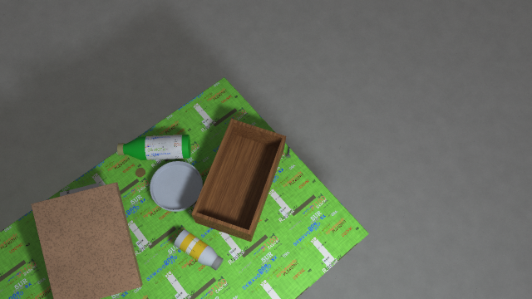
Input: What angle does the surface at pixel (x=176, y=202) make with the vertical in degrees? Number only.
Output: 90
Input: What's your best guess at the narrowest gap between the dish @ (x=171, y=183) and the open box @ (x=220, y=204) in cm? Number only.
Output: 1.0
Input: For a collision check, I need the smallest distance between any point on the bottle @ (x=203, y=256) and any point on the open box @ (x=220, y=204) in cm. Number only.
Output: 2.8
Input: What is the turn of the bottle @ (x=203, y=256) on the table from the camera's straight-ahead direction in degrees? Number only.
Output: 60
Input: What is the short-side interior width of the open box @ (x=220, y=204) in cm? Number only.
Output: 12.3
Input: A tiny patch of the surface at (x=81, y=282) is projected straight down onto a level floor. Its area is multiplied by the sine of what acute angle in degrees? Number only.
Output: 71
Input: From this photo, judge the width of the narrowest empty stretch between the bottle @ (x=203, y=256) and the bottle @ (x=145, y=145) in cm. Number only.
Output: 17.5
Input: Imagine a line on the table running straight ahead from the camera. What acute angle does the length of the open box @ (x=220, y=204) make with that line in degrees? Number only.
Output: 15
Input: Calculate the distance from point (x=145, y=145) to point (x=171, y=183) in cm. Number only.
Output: 11.0
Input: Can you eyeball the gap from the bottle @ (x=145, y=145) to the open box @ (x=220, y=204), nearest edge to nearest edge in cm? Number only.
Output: 6.9
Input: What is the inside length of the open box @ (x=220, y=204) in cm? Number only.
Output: 23.3
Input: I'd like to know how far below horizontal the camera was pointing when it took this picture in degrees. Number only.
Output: 67
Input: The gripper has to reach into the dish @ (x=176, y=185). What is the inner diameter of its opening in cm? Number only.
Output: 11.9
